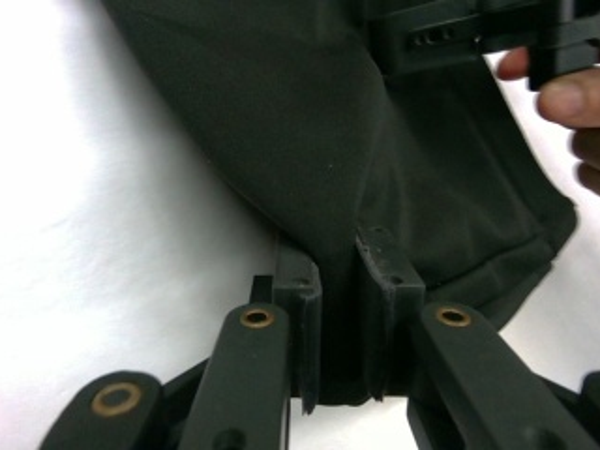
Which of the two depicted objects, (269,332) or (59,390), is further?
(59,390)

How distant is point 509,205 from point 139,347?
194 millimetres

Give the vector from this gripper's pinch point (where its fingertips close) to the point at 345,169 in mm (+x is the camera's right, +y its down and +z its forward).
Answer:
(7, -26, 24)

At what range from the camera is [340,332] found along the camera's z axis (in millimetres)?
94

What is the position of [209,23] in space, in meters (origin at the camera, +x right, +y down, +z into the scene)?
(-0.036, -0.080, 0.160)

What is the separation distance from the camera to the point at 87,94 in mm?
133

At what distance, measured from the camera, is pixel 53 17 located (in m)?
0.134

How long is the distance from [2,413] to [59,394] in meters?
0.012

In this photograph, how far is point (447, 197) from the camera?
19.9 centimetres

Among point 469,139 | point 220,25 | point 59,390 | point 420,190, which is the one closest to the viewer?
point 59,390

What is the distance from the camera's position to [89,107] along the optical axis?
0.132 metres

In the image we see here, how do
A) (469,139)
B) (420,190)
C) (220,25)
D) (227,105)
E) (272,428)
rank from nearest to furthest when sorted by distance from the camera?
(272,428) < (227,105) < (220,25) < (420,190) < (469,139)

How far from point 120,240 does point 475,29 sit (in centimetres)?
14.2

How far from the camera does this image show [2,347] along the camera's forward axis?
0.103 metres

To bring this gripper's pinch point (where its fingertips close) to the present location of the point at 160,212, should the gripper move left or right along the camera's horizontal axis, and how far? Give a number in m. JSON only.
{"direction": "left", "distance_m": 0.055}

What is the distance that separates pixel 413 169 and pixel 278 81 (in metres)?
0.078

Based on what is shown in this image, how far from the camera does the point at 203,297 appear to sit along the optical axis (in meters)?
0.134

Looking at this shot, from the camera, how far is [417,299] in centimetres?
7.7

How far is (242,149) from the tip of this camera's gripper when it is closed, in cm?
4.5

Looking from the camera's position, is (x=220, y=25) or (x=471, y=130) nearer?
(x=220, y=25)

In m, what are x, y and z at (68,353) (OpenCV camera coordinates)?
(-0.064, 0.035, 0.111)

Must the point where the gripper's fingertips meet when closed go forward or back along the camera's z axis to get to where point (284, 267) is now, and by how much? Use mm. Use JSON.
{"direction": "back", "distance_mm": 26}

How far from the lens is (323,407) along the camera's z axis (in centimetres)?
14.6

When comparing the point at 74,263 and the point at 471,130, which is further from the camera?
the point at 471,130

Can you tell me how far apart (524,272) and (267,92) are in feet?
0.533

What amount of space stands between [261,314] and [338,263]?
0.028 metres

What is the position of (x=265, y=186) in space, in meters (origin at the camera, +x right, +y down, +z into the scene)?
(-0.010, -0.011, 0.116)
